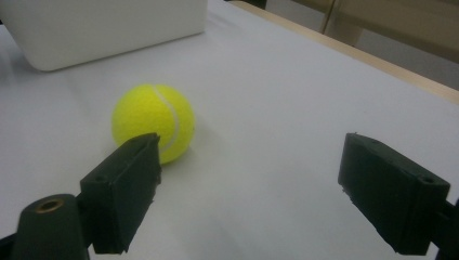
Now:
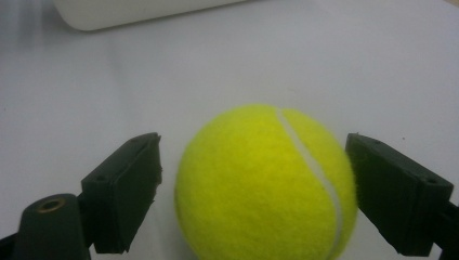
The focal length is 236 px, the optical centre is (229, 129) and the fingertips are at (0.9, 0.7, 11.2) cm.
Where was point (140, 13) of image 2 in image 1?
[88, 56]
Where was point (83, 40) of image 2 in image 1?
[47, 78]
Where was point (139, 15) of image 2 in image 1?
[87, 58]
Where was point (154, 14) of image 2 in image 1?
[98, 56]
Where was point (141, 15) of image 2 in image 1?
[89, 58]
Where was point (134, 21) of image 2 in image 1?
[84, 62]
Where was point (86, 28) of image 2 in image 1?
[48, 69]
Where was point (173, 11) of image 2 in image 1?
[113, 53]
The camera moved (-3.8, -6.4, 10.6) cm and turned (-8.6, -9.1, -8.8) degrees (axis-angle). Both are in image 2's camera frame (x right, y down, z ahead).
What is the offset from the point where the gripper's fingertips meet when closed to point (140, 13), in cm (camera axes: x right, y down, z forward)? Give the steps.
In image 1: (88, 56)
Lens distortion: small
Corrected for the turn = (88, 56) rotated by (8.6, 9.1, 8.8) degrees = (143, 4)
Disparity in y = 4 − 13 = -9 px, too small to triangulate
Estimated depth ≈ 20.8 cm
Right of the camera = (x − centre x) × depth / focal length = (140 − 229) × 20.8 / 236 = -7.8 cm
Down from the camera = (y − centre y) × depth / focal length = (13 − 129) × 20.8 / 236 = -10.2 cm
From the fingertips = (right, down, depth) − fingertips = (-7.8, -10.2, 20.8) − (0.9, 0.7, 11.2) = (-8.7, -10.9, 9.6) cm
Between the fingers? no
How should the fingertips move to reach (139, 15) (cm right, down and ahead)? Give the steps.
In image 1: (87, 58)
Lens distortion: small
Corrected for the turn = (87, 58) rotated by (8.6, 9.1, 8.8) degrees = (141, 6)
Disparity in y = 6 − 15 = -9 px, too small to triangulate
Estimated depth ≈ 21.0 cm
Right of the camera = (x − centre x) × depth / focal length = (139 − 229) × 21.0 / 236 = -8.0 cm
Down from the camera = (y − centre y) × depth / focal length = (15 − 129) × 21.0 / 236 = -10.1 cm
From the fingertips = (right, down, depth) − fingertips = (-8.0, -10.1, 21.0) − (0.9, 0.7, 11.2) = (-8.9, -10.8, 9.8) cm
Between the fingers? no
